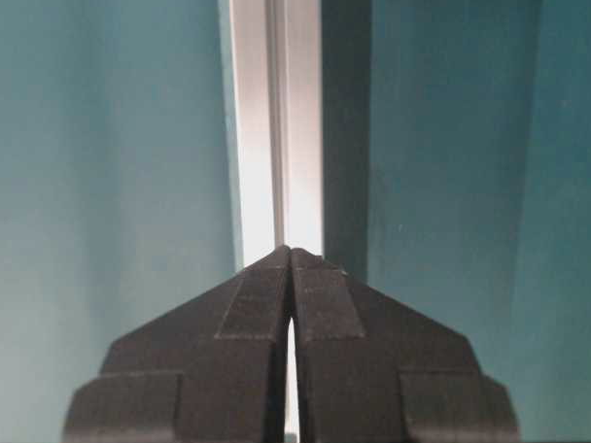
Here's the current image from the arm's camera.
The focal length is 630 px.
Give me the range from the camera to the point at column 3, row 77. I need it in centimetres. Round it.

26 cm

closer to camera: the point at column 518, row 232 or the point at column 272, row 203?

the point at column 272, row 203

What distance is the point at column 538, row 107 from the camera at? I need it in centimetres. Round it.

26 cm

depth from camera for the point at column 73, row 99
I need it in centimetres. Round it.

26 cm

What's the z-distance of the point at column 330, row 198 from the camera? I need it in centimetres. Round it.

28 cm

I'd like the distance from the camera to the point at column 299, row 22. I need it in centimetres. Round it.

20 cm

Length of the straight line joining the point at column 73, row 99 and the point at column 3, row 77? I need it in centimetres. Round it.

3 cm

